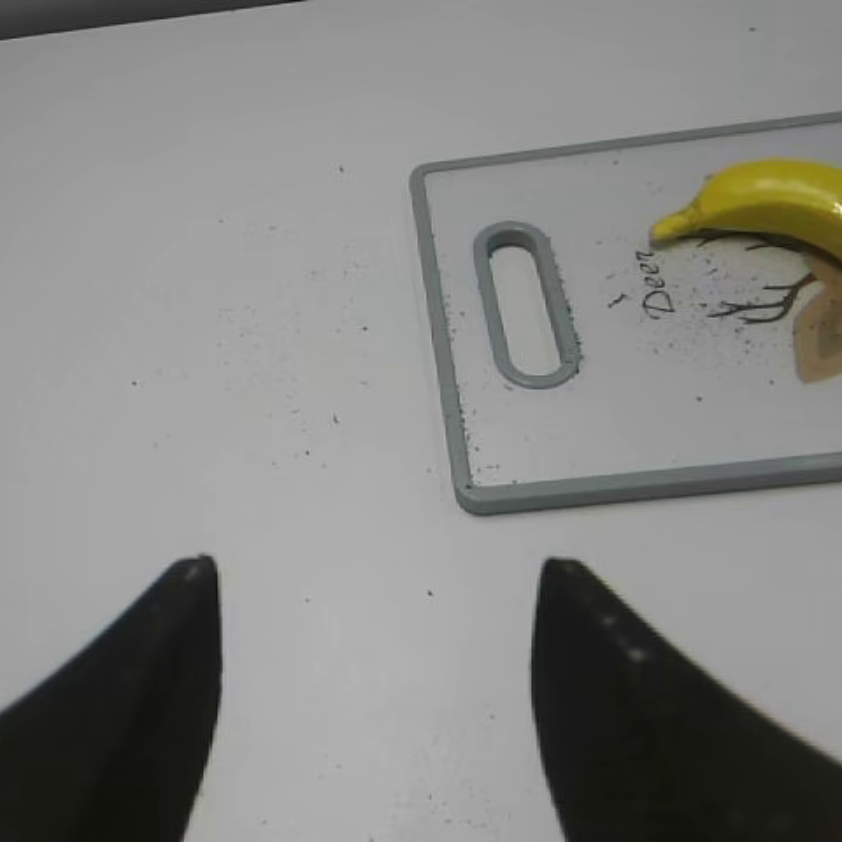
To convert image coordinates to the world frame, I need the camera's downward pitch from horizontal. 55 deg
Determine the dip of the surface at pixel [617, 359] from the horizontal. 1 deg
